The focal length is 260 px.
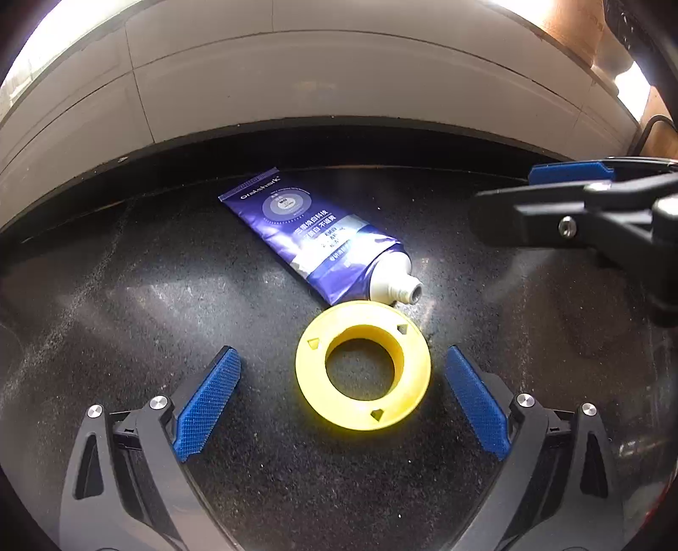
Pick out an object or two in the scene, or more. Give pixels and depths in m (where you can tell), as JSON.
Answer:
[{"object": "yellow plastic spool ring", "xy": [363, 365]}, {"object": "blue capless toothpaste tube", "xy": [316, 237], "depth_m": 0.144}, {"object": "black counter", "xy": [170, 297], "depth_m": 0.130}]

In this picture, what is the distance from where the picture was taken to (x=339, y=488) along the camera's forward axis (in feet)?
0.279

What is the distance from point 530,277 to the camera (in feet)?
0.505

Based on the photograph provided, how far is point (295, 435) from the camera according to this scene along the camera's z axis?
98mm

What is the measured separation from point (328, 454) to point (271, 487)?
31 mm

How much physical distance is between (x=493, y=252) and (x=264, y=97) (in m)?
0.204

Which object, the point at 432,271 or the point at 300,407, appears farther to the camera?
the point at 432,271

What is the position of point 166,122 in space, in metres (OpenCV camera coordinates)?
(-0.141, -0.124, 0.149)

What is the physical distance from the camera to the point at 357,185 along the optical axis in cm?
19.1

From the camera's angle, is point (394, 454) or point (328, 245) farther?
point (328, 245)

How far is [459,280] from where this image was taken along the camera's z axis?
0.148 meters

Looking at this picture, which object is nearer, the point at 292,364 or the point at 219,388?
the point at 219,388

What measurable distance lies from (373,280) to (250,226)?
0.088 meters

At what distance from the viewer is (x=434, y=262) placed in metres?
0.155

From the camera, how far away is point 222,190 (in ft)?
0.601

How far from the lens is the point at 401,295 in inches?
4.48

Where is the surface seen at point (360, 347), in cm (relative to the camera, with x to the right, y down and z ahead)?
(1.0, 3.5, 12.3)

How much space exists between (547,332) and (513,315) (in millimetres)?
33
